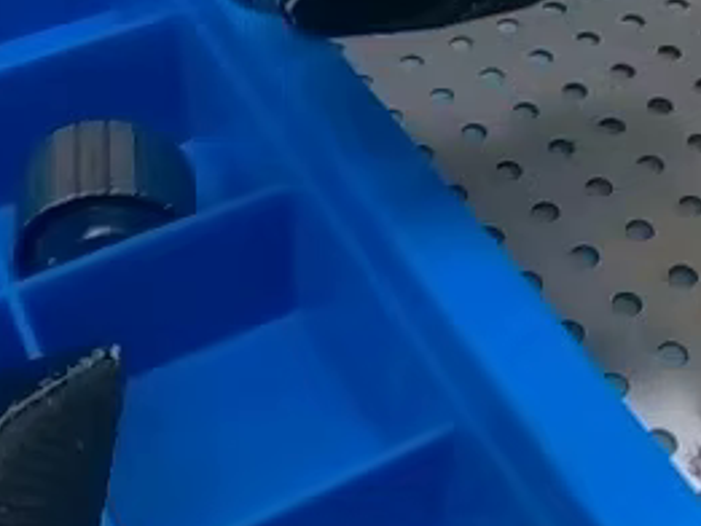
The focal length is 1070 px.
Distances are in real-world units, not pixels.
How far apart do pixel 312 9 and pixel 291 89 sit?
51mm

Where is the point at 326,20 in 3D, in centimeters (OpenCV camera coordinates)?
(-0.3, -2.9, 12.8)

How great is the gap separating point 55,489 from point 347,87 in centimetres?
10.5

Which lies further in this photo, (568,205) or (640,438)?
(568,205)

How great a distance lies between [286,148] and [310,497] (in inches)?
2.54

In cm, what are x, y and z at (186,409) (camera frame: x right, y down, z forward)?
(-3.0, 2.7, 19.4)

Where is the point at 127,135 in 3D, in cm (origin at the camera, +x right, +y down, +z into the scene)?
(-4.1, -2.4, 19.6)

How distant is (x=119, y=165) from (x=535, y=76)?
129 millimetres

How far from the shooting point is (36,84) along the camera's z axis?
210 mm

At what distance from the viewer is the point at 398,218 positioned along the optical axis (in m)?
0.157

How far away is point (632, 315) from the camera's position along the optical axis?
227mm

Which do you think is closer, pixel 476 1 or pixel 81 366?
pixel 81 366

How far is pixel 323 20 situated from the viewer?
128 mm

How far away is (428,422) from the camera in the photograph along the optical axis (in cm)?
16.3

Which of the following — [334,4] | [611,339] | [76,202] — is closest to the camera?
[334,4]

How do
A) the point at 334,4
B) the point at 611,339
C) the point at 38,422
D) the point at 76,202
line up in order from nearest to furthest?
the point at 38,422 < the point at 334,4 < the point at 76,202 < the point at 611,339

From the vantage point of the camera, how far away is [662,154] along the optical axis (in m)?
0.259

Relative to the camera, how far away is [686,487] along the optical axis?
0.415ft

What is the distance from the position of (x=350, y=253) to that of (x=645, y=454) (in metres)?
0.060

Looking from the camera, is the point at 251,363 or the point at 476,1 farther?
the point at 251,363

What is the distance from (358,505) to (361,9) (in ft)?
0.234

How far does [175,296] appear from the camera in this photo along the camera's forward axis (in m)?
0.190

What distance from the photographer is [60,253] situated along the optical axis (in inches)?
7.38
